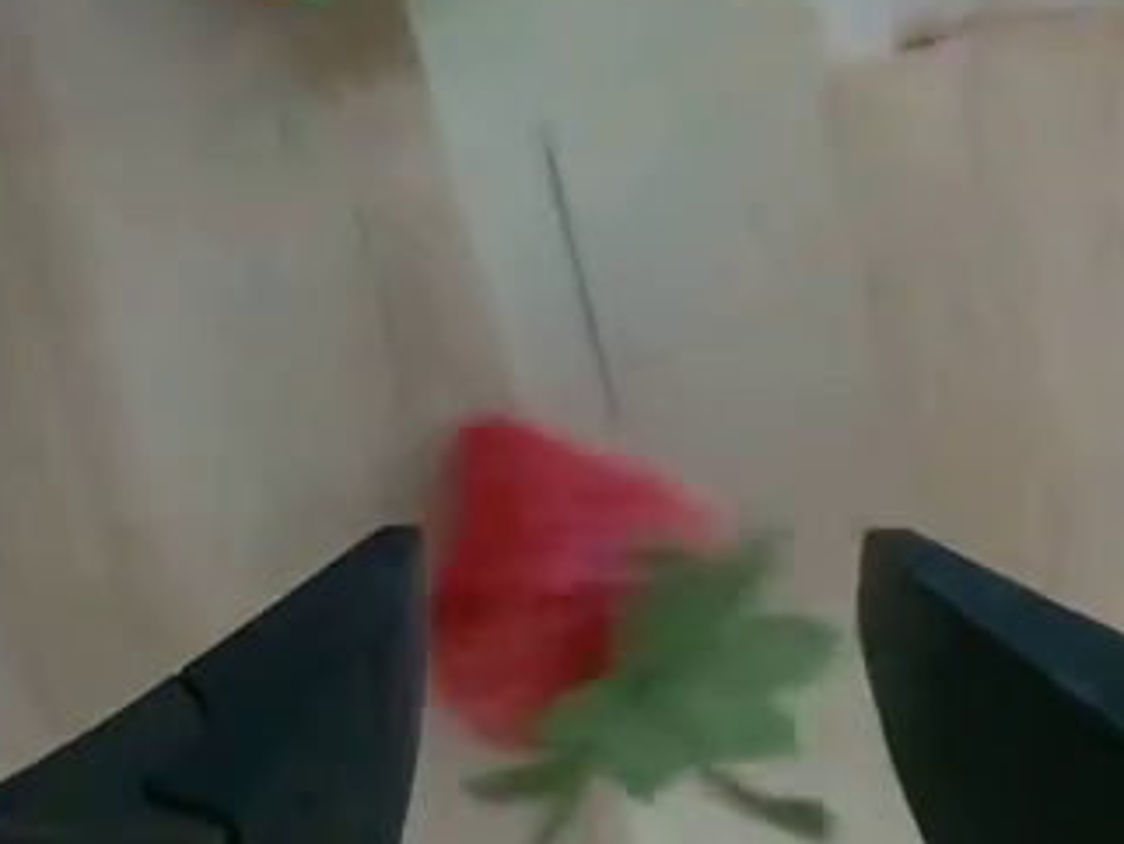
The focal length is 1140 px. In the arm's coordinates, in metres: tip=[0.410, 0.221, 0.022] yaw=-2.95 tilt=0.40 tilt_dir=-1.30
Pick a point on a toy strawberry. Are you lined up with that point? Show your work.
Toy strawberry: at (544, 607)
Where the gripper would land: (664, 554)
Gap right in the picture ≈ -0.014 m
Gap up in the picture ≈ -0.006 m
Picture right, in the arm's axes = (cos(yaw), sin(yaw)) = (cos(-2.95), sin(-2.95)) = (-0.982, -0.190)
Picture up, in the arm's axes = (-sin(yaw), cos(yaw)) = (0.190, -0.982)
Move = gap right × picture right + gap up × picture up = -0.014 × (-0.982, -0.190) + (-0.006) × (0.190, -0.982) = (0.013, 0.009) m
New position = tip + move = (0.410, 0.221) + (0.013, 0.009) = (0.423, 0.230) m
Length of the move = √(0.013² + 0.009²) = 0.016 m
Lined up (within 0.02 m)? 0.016 < 0.02, so yes
